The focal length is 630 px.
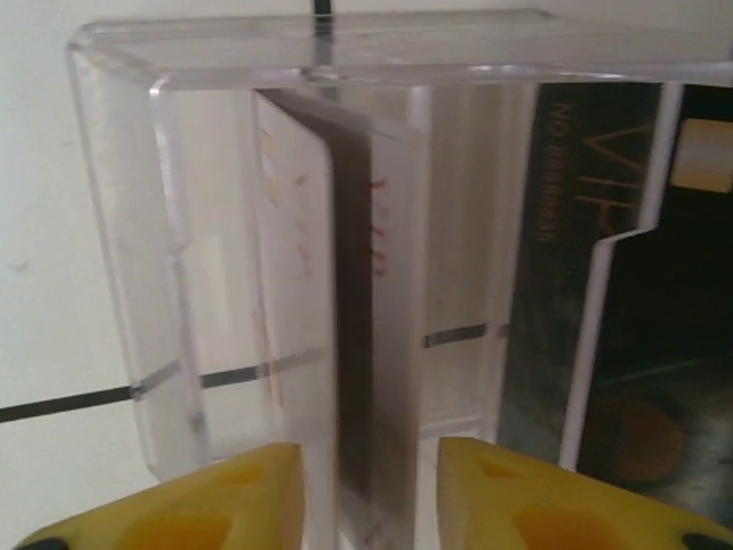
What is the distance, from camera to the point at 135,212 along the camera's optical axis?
0.13 meters

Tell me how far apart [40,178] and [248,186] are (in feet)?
0.13

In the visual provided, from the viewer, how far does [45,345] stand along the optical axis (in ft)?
0.45

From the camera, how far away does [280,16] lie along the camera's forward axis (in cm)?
11.9

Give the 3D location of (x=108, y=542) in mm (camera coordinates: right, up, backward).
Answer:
(-26, -27, -65)

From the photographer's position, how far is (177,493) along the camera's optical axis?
7.5 cm

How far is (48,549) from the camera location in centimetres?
6.4

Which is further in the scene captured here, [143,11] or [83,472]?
[83,472]

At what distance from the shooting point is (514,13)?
0.424ft

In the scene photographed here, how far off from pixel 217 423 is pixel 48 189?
2.68 inches

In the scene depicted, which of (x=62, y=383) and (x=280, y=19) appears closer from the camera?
(x=280, y=19)

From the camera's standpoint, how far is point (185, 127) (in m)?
0.12

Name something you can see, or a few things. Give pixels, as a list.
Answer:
- clear plastic tray [120, 250]
- blackish credit card [722, 329]

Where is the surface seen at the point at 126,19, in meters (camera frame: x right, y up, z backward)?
(-0.044, 0.047, -0.113)

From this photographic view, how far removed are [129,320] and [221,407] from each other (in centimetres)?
3.2

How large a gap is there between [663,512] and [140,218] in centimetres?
10.6

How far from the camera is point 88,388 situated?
0.474ft

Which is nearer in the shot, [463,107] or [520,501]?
[520,501]
